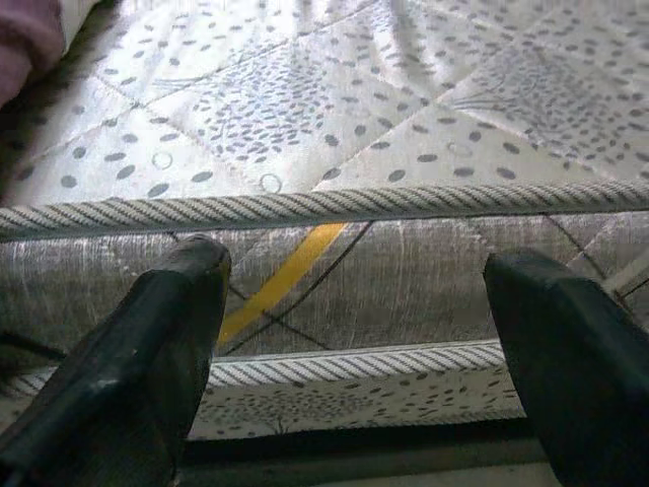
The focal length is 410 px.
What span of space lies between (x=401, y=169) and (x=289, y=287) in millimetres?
70

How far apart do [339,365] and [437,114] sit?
13.2 cm

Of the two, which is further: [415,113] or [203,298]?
[415,113]

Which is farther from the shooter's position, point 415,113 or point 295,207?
point 415,113

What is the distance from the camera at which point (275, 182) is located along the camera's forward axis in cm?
17.2

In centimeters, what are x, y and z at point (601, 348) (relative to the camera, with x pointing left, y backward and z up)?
(-4.1, -6.1, -1.6)

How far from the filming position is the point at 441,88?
22.2 centimetres

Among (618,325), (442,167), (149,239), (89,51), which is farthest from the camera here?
(89,51)

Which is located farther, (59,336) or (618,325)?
(59,336)

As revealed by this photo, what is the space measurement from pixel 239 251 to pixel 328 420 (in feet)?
0.536

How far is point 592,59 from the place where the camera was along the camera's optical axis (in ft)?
0.801

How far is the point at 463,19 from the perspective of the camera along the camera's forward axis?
10.80 inches

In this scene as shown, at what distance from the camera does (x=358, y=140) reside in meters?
0.191

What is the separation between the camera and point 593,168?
0.182 meters

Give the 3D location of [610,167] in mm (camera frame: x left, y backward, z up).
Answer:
(-128, -183, 32)

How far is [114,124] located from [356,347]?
0.153 meters

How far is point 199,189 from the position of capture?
167mm

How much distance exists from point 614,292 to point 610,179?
1.95 inches

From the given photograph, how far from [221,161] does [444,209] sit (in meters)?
0.096

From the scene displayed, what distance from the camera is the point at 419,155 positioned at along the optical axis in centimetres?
18.5

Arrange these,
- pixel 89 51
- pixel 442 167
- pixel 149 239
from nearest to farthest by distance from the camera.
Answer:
pixel 149 239 < pixel 442 167 < pixel 89 51

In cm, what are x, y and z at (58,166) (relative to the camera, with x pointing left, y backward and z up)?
(11.2, -17.4, 3.1)

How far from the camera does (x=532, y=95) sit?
8.60 inches
